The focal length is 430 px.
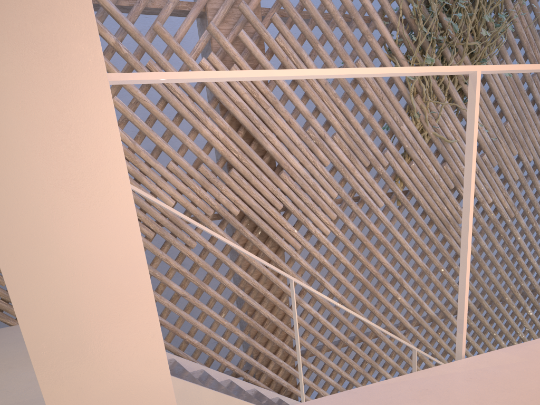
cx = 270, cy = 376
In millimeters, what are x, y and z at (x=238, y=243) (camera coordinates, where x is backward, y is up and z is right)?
(-2073, 638, -150)

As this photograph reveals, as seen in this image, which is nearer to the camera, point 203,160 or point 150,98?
point 203,160

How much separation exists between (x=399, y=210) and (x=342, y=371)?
3.12 feet

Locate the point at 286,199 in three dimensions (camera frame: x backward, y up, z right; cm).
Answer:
(-202, 83, 8)

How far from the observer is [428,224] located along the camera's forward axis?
2545mm

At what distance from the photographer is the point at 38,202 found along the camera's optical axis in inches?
17.6

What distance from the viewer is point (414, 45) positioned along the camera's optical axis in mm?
2170

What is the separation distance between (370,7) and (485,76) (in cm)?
83

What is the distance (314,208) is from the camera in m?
2.10

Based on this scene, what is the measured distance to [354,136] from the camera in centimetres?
209

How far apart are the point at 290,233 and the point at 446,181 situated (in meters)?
1.04

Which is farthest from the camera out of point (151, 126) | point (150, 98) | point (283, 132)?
point (150, 98)

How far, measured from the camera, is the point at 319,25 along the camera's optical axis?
1.88 meters

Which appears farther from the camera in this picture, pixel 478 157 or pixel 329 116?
pixel 478 157

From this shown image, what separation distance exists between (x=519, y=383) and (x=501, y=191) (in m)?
2.47

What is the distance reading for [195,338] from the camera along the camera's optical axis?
3640 millimetres

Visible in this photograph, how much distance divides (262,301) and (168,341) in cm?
52

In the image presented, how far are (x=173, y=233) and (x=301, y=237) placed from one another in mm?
630

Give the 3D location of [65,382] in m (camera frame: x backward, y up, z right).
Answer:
(-0.51, -0.01, -0.24)

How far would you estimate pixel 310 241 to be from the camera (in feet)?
12.3

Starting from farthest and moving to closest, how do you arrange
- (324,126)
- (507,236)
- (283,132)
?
(507,236) → (324,126) → (283,132)

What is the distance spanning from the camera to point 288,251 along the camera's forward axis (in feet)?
6.92

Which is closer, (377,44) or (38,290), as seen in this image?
(38,290)
